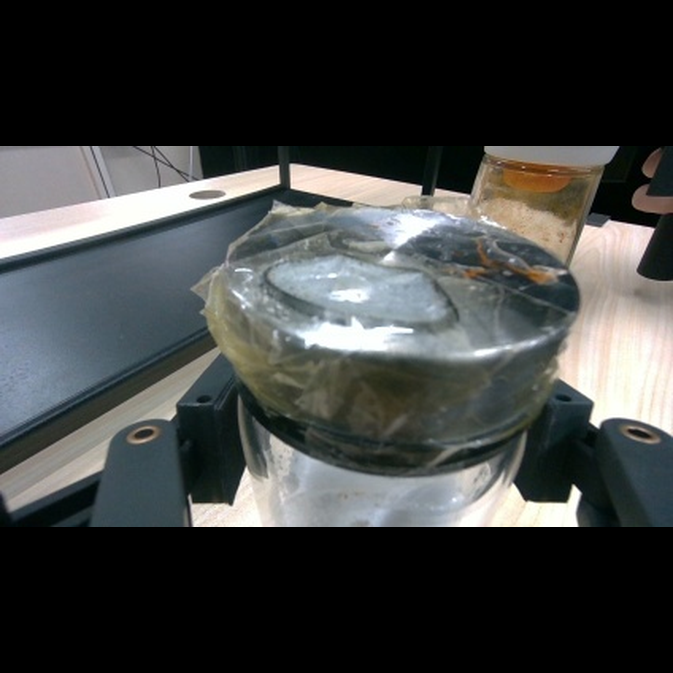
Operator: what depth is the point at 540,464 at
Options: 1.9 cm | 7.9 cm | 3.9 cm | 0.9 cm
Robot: 7.9 cm
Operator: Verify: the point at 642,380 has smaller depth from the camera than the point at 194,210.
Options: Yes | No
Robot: Yes
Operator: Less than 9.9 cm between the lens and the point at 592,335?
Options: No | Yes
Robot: No
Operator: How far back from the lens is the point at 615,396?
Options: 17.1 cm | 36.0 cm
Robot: 17.1 cm
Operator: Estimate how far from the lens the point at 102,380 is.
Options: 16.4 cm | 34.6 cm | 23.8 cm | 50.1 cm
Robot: 16.4 cm
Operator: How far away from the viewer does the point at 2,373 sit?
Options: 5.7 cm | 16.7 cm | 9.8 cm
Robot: 16.7 cm
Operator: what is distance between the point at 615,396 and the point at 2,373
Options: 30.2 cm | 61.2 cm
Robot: 30.2 cm
